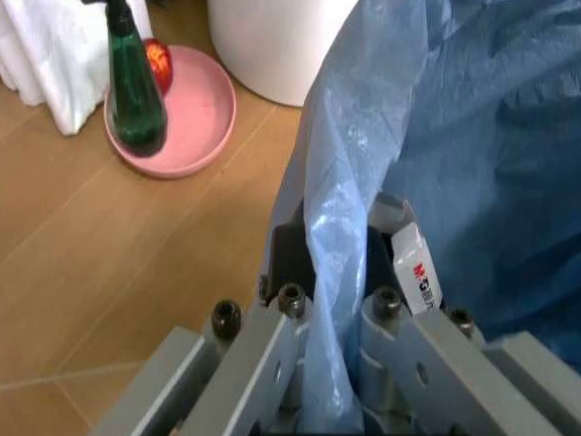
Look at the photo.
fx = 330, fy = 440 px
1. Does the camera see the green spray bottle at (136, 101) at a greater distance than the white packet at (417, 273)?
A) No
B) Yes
B)
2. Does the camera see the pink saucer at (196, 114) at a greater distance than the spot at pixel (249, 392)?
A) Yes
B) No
A)
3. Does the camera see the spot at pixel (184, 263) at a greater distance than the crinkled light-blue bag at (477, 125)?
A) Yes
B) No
A)
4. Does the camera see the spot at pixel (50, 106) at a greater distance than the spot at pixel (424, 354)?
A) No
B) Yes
B)
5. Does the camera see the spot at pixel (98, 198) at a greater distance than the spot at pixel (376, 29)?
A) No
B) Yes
B)
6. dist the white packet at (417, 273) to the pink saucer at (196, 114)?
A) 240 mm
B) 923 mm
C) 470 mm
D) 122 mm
C)
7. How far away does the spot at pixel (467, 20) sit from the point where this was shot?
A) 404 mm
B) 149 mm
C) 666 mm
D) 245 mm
B)
